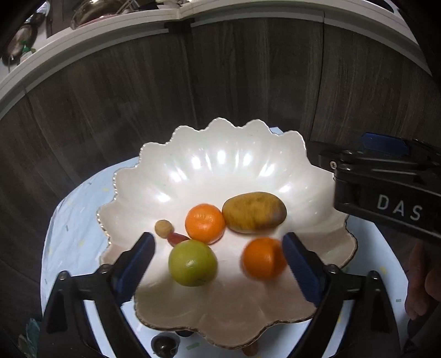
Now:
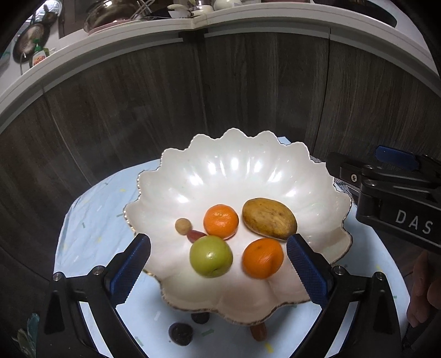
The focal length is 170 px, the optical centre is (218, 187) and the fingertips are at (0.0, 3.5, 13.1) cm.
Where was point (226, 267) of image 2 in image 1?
[211, 276]
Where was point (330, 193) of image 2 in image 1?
[328, 188]
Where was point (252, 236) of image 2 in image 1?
[241, 238]
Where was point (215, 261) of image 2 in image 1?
[196, 271]
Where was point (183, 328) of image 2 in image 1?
[165, 341]
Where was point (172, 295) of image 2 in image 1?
[147, 310]
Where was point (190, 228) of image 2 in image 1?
[171, 230]
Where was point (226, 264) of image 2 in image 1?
[210, 273]
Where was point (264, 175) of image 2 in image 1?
[255, 168]
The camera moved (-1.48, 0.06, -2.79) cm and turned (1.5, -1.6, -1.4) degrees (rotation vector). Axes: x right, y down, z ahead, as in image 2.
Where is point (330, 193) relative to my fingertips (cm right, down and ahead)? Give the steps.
Same point in image 1: (328, 188)
Lens distortion: too large to triangulate
Depth ≈ 19.8 cm
Right of the camera ≈ 15.4 cm
Down from the camera ≈ 0.8 cm
From the fingertips = (right, down, depth) - fingertips = (15.4, 0.8, 19.8) - (0.0, 3.5, 13.1) = (15.4, -2.7, 6.7) cm
If I closed now, would that point be between the fingertips? no
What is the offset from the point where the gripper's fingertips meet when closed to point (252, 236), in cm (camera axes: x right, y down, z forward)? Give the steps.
Same point in image 1: (241, 238)
Lens distortion: small
Corrected for the turn = (241, 238) rotated by (-1.5, 1.6, 1.4) degrees = (245, 244)
Parallax in y = 244 - 236 = 8 px, too small to triangulate
Depth ≈ 21.8 cm
Right of the camera ≈ 4.6 cm
Down from the camera ≈ 6.7 cm
From the fingertips = (right, down, depth) - fingertips = (4.6, 6.7, 21.8) - (0.0, 3.5, 13.1) = (4.6, 3.2, 8.7) cm
If I closed now, would that point be between the fingertips? no
